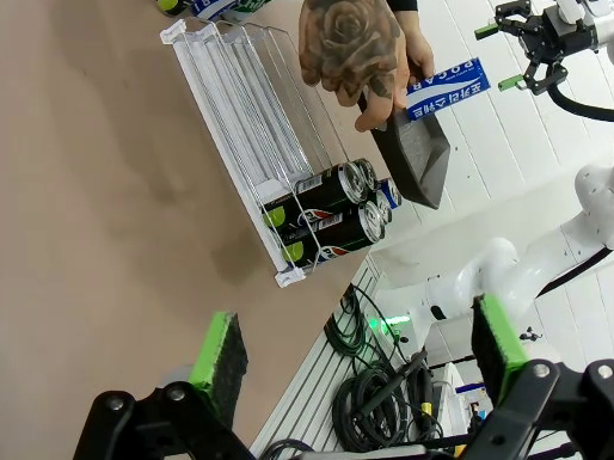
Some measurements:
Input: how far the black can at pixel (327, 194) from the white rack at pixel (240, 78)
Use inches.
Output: 10.3
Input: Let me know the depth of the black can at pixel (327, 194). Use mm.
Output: 526
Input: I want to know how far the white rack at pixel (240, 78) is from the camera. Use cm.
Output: 64.5
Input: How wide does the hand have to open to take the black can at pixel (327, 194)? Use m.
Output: 0.054
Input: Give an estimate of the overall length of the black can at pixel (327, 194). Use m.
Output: 0.145
